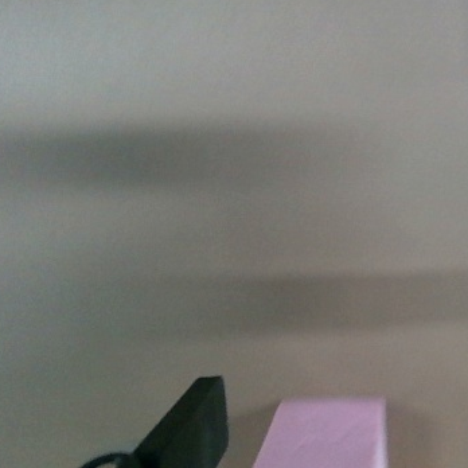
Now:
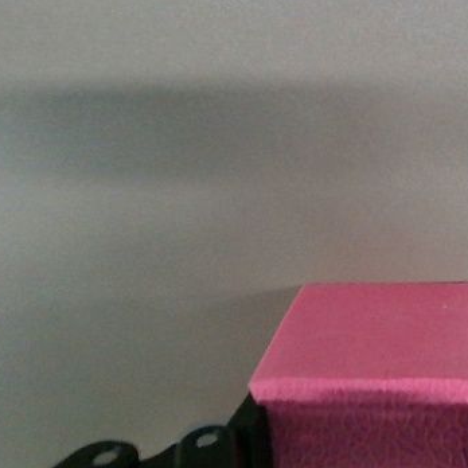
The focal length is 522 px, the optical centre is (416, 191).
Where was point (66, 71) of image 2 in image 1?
[117, 173]
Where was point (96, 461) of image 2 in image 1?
on the gripper
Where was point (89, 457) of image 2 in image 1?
on the gripper
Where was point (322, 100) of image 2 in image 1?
[273, 189]
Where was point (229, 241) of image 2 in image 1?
[216, 274]
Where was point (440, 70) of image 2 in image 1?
[342, 172]
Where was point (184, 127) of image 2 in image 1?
[189, 205]
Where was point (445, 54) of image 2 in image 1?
[345, 163]
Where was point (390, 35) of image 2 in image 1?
[312, 153]
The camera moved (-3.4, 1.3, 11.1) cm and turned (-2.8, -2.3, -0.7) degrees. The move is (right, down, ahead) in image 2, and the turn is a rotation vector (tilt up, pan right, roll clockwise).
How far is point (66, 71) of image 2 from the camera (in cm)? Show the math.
In image 1: (117, 173)
Lens distortion: small
With the camera's turn undone = (117, 173) rotated by (2.8, 2.3, 0.7) degrees = (144, 145)
Shift in x = 144 - 66 = 78 px
Pixels from centre = 144 - 416 = -272 px
Depth = (focal length * move right - pixels from centre * move ahead) / shift = (522 * (-3.4) - (-272) * 11.1) / 78 = (-1774.8 - (-3019.2)) / 78 = 1244.4 / 78 = 16.0 cm
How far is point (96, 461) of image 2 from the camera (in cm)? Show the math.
In image 1: it moves with the camera, so can't triangulate
Depth by eye ≈ 10.2 cm
